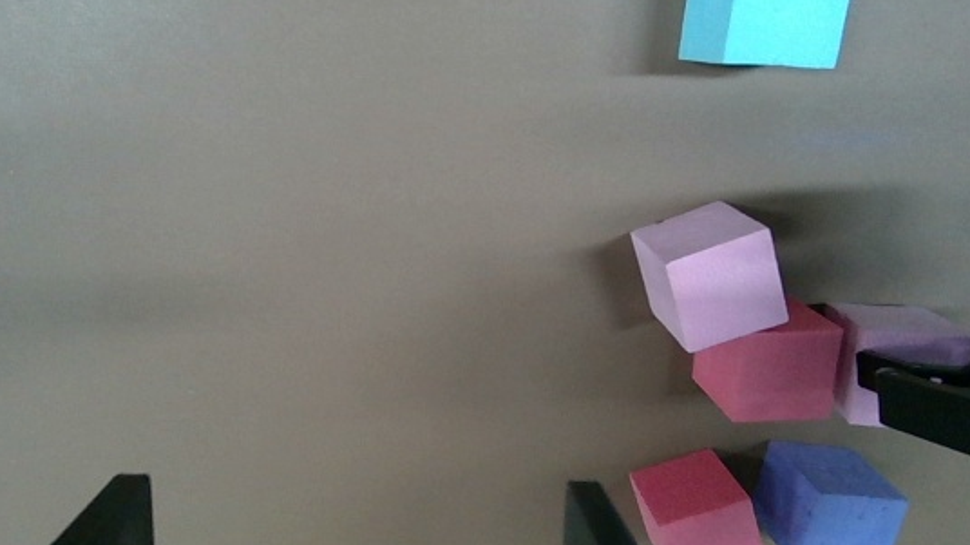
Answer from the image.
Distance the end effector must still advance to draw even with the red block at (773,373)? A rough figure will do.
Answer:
24 centimeters in the pointing direction.
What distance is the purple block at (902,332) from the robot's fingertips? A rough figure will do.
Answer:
Estimated at 36 centimeters.
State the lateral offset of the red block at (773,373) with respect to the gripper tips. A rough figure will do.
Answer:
Just about 23 centimeters right.
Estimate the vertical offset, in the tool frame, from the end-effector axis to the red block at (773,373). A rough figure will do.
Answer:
Move 3 centimeters down.
